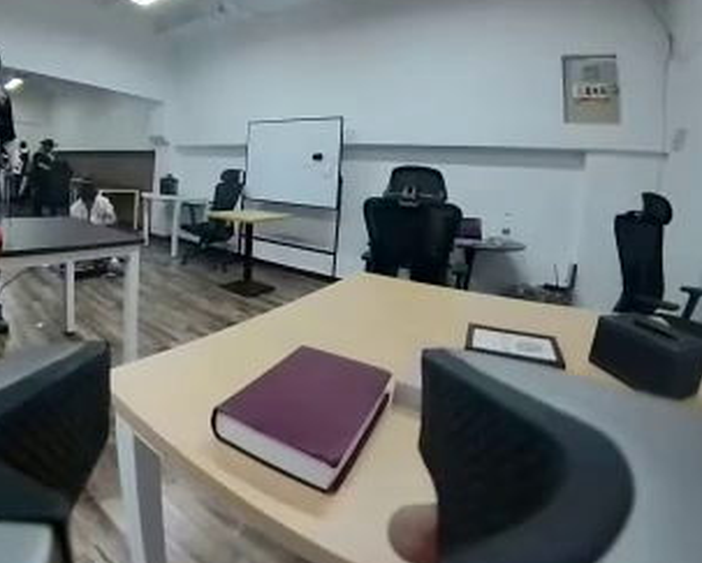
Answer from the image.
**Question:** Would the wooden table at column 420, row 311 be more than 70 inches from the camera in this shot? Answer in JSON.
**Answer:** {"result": false}

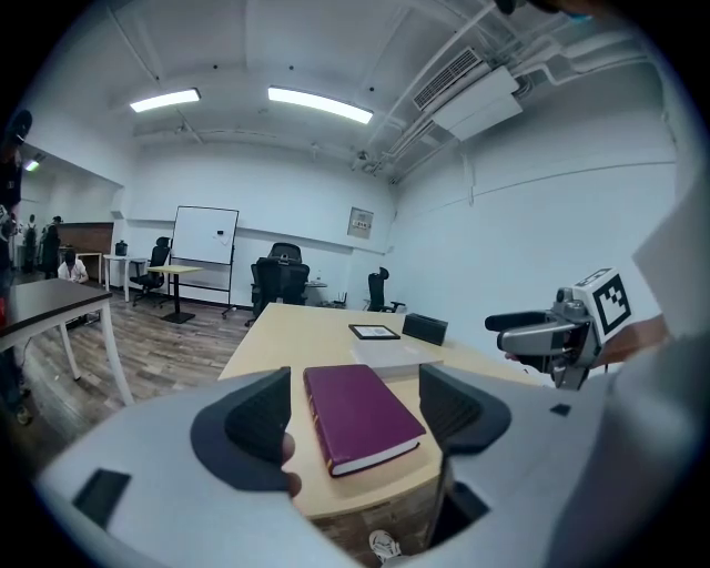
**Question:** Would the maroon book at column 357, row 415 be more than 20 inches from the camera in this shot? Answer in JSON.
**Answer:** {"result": false}

